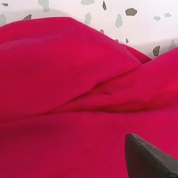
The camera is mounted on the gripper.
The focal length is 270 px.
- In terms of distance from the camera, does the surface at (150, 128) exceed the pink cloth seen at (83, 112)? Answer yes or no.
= Yes.
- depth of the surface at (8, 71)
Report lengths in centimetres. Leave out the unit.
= 20.1
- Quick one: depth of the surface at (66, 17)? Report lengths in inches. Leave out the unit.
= 9.6
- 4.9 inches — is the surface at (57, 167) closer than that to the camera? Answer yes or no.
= No.
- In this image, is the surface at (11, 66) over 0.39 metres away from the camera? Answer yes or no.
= No.
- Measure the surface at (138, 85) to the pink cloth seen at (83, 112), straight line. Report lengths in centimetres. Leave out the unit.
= 6.4
